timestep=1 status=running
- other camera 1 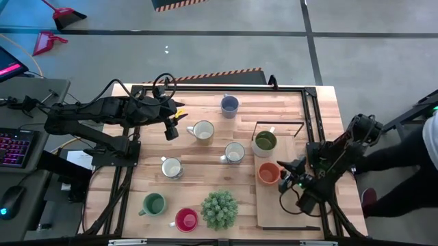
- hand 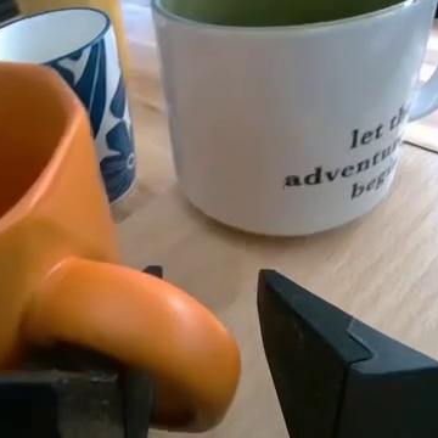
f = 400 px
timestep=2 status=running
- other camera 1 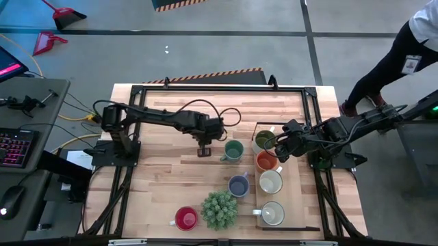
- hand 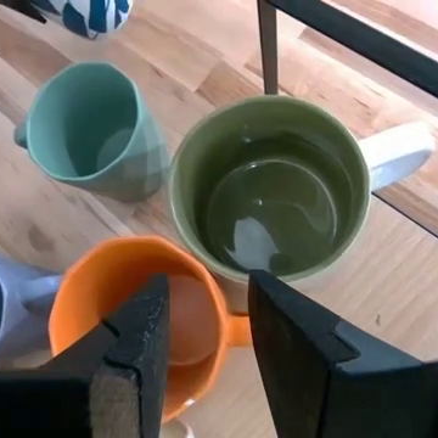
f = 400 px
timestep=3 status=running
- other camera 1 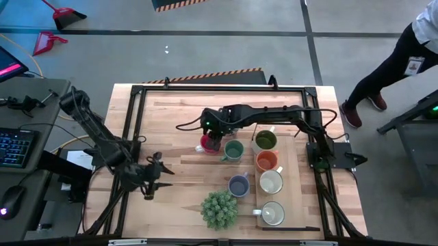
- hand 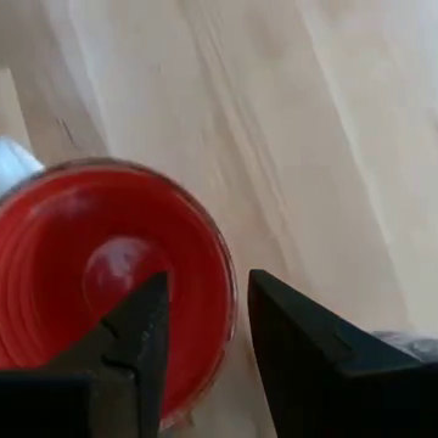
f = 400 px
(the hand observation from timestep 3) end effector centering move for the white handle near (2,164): left by 7.2 centimeters, up by 2.4 centimeters
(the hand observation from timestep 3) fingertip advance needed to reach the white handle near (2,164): 4.3 centimeters
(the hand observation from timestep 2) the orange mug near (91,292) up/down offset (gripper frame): down by 6.0 centimeters
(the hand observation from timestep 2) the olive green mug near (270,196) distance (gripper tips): 18.4 centimeters
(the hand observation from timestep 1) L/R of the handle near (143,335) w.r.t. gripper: left
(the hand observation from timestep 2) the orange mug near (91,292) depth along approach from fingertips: 9.6 centimeters
